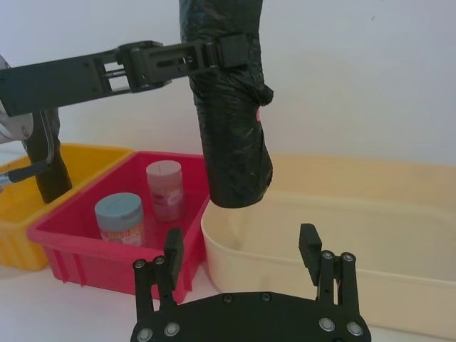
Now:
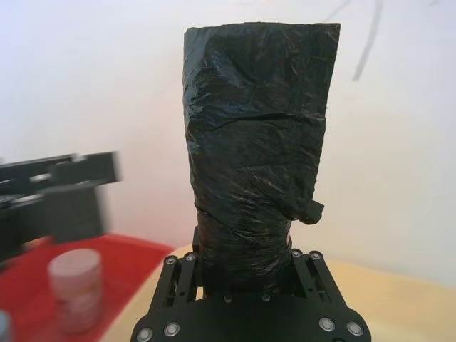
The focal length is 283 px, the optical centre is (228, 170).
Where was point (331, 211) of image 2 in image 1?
[361, 119]
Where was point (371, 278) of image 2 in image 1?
[396, 169]
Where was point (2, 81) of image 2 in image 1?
[61, 29]
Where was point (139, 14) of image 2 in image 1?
out of view
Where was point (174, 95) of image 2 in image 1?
hidden
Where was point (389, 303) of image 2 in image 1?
[410, 188]
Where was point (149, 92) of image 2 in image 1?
hidden
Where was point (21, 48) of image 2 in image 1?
out of view
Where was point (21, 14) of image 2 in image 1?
out of view
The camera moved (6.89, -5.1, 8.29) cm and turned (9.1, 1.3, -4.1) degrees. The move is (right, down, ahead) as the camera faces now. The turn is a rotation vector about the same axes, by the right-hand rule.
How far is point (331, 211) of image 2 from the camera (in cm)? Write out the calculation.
Same point in image 1: (361, 119)
Lens distortion: small
With the camera's turn undone = (361, 119) rotated by (-9.1, -1.3, 4.1) degrees = (353, 174)
Shift in y = 174 - 211 = -37 px
Pixels from centre = 174 - 170 = 4 px
Depth = (focal length * move down - pixels from centre * move ahead) / shift = (283 * (-5.1) - 4 * 8.29) / (-37) = (-1443.3 - 33.16) / (-37) = -1476.46 / (-37) = 39.9 cm
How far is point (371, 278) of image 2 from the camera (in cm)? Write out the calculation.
Same point in image 1: (396, 169)
Lens distortion: small
With the camera's turn undone = (396, 169) rotated by (-9.1, -1.3, 4.1) degrees = (388, 226)
Shift in y = 226 - 278 = -52 px
Pixels from centre = 226 - 170 = 56 px
Depth = (focal length * move down - pixels from centre * move ahead) / shift = (283 * (-5.1) - 56 * 8.29) / (-52) = (-1443.3 - 464.24) / (-52) = -1907.54 / (-52) = 36.7 cm
